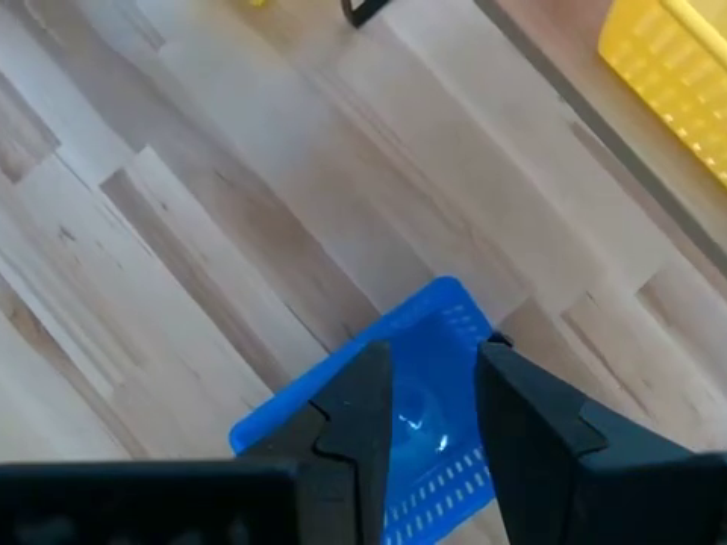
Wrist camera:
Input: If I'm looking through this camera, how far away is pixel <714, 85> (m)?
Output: 0.137
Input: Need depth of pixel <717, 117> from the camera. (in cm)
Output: 14.7
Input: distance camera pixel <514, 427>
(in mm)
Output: 80
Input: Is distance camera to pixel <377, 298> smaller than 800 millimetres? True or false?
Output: True
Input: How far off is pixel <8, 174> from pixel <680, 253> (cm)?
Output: 46.1
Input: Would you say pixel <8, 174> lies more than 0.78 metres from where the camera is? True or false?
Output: False
